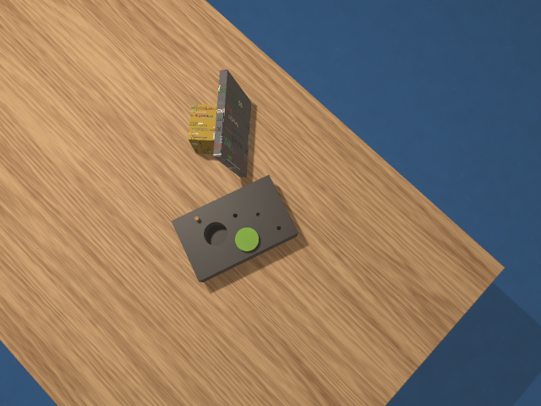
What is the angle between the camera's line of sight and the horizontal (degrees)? 79
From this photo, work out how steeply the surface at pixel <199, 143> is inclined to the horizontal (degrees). 89
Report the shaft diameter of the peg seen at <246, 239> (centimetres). 4.7
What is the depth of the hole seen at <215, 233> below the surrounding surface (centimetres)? 3.7
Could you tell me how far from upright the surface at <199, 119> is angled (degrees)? 90
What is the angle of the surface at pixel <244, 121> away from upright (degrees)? 15
